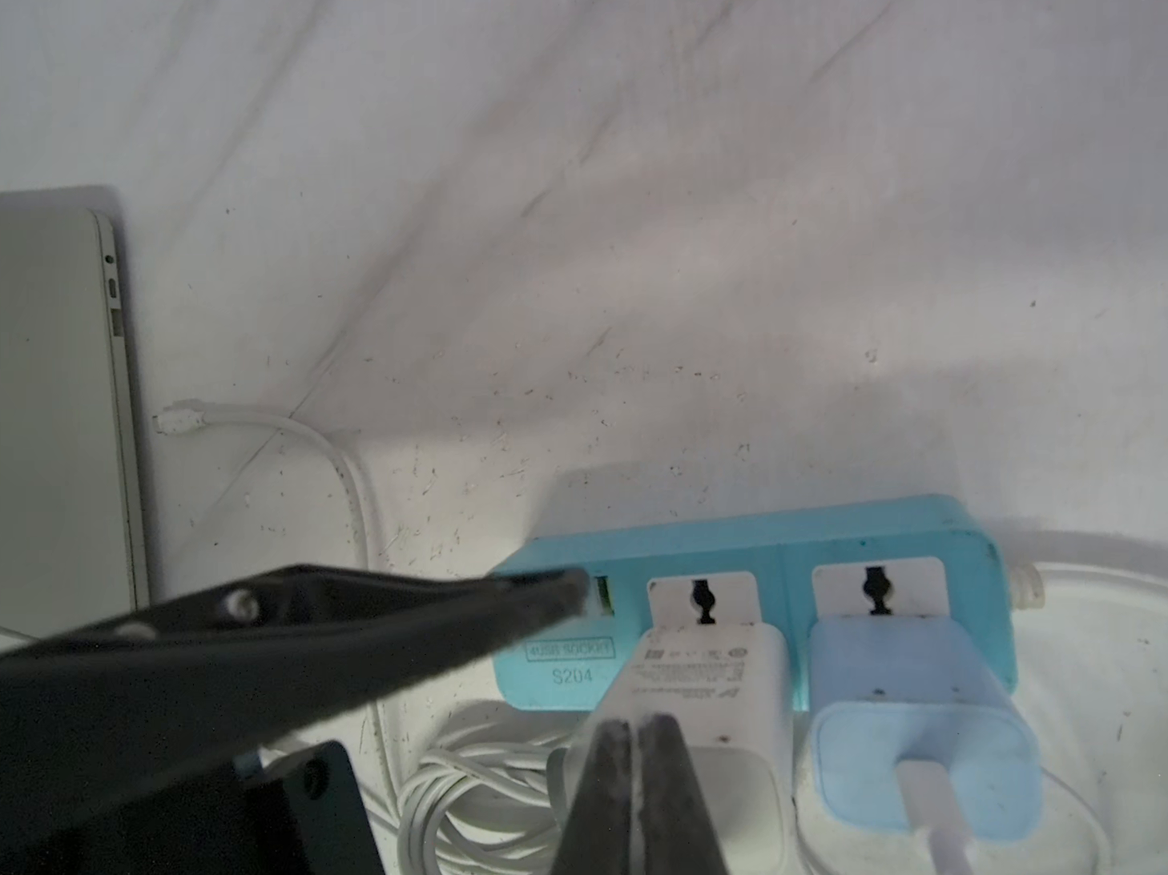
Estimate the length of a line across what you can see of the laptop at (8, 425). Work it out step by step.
True span ≈ 21.5 cm
Edge pixels: (6, 210), (11, 631)
Apparent span = √((11 − 6)² + (631 − 210)²) = 421 px
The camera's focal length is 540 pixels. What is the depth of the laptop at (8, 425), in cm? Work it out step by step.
Depth = focal length × true span / apparent span = 540 × 21.5 / 421 = 27.6 cm
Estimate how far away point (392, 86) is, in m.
0.21
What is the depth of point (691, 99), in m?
0.18
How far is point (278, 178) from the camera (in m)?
0.23
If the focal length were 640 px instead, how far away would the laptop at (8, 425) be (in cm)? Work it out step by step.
Depth = focal length × true span / apparent span = 640 × 21.5 / 421 = 32.7 cm
